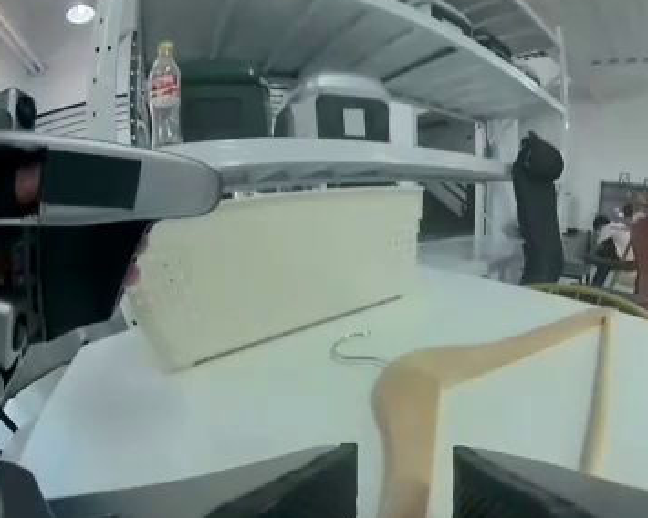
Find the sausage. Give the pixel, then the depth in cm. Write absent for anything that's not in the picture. absent
